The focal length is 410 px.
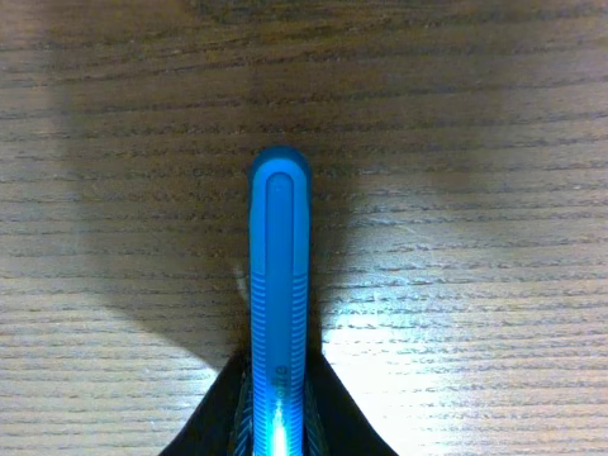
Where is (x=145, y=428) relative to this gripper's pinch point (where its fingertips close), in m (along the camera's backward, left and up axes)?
(-0.006, 0.031, -0.017)

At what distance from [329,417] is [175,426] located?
5.6cm

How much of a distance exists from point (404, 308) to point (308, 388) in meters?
0.027

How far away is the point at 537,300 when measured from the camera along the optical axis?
92mm

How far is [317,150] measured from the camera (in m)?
0.074

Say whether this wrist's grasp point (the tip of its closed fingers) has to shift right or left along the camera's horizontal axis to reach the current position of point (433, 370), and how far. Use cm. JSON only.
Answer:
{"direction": "right", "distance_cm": 3.9}

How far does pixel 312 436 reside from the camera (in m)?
0.074

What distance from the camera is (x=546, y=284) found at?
3.54 inches

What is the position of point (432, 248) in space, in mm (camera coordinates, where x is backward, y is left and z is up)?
(-84, -25, -4)

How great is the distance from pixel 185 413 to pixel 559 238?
0.302ft

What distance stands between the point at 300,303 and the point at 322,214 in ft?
0.057

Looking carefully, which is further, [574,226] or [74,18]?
[574,226]

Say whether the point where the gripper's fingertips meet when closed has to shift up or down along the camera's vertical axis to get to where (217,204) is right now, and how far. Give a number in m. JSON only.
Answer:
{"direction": "up", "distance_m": 0.038}

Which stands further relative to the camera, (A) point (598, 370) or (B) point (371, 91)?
(A) point (598, 370)

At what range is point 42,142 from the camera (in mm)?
69

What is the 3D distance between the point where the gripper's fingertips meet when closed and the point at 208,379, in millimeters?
14

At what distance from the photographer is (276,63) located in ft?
0.220

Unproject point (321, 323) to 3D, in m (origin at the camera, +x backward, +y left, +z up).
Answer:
(-0.090, -0.004, -0.021)

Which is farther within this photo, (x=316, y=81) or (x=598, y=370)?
(x=598, y=370)

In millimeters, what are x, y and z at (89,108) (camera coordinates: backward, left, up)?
(-67, 37, 21)

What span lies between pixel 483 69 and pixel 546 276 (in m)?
0.046

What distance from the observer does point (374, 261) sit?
85mm

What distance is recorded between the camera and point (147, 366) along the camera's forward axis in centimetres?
9.2

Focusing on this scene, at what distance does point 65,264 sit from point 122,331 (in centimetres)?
1.9

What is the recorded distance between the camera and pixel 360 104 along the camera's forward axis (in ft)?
0.233
